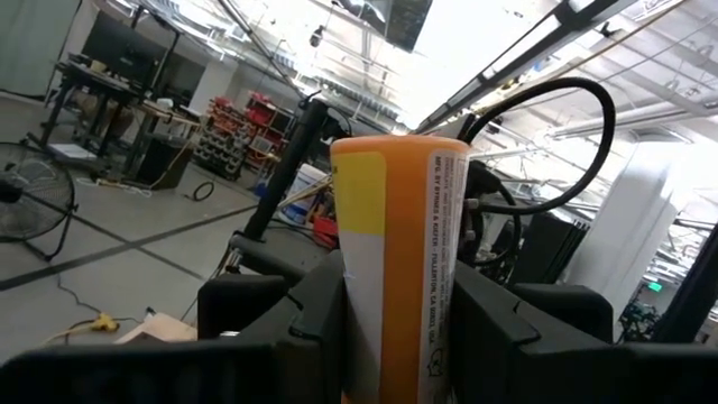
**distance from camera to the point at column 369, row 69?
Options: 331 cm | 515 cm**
515 cm

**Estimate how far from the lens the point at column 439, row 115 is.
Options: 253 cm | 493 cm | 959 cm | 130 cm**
493 cm

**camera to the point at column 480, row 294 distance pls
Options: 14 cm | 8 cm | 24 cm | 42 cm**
8 cm

